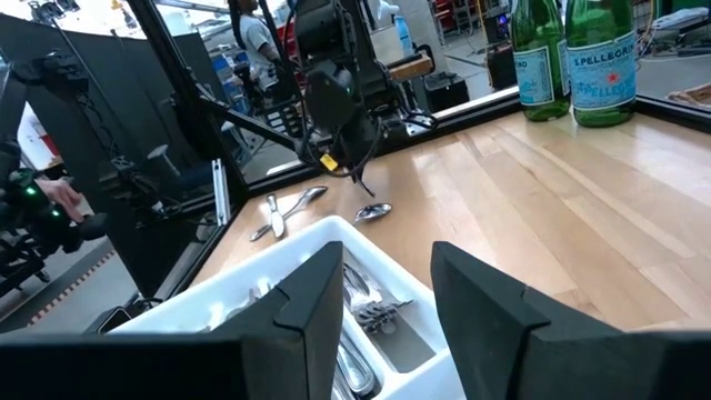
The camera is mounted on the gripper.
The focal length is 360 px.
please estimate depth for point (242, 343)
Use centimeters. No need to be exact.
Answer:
Depth: 4 cm.
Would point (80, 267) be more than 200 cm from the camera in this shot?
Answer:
yes
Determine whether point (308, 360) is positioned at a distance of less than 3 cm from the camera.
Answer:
no
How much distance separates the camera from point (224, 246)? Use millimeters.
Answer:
About 641 mm.
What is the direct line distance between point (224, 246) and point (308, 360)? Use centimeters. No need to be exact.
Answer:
Roughly 63 cm.
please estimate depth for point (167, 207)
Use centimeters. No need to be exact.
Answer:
I'd say 89 cm.
